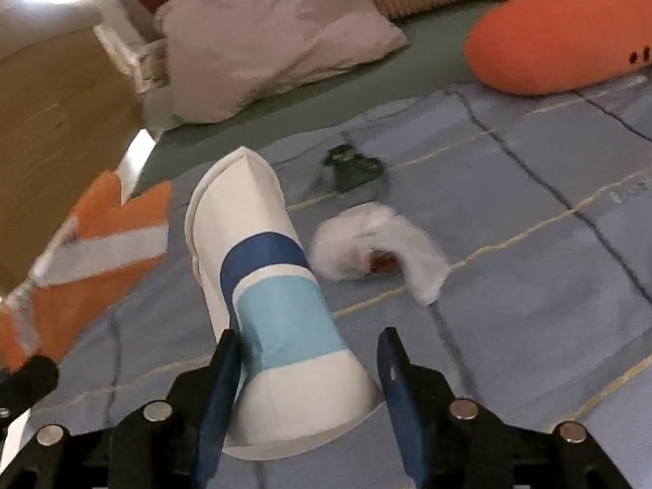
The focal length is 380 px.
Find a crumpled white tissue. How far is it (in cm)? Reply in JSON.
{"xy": [357, 235], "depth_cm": 29.1}
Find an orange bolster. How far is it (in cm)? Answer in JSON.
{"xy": [577, 34], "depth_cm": 32.2}
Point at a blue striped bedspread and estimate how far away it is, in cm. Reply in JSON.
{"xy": [625, 243], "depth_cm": 23.3}
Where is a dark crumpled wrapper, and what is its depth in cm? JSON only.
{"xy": [349, 166], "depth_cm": 37.0}
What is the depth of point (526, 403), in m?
0.201
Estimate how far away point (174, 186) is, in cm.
56.1
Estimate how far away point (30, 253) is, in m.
0.441
